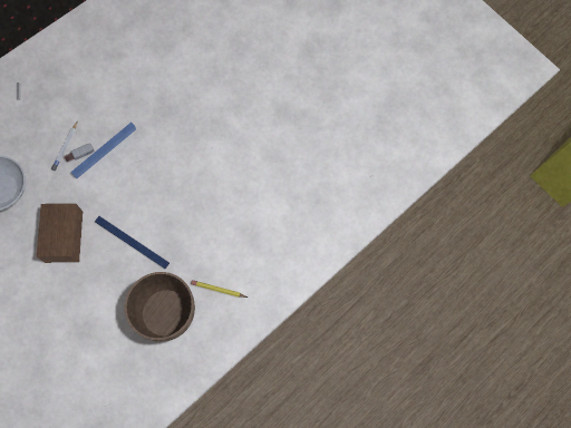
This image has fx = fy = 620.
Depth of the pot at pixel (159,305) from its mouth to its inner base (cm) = 8.3 centimetres
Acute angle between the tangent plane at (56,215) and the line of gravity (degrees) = 90°
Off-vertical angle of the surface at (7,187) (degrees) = 90°
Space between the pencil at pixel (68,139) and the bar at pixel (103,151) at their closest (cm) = 3.2 centimetres
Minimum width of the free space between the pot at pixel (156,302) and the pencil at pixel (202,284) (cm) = 1.9 centimetres
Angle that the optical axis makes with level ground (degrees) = 72°
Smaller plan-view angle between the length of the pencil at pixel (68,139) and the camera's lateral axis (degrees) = 71°
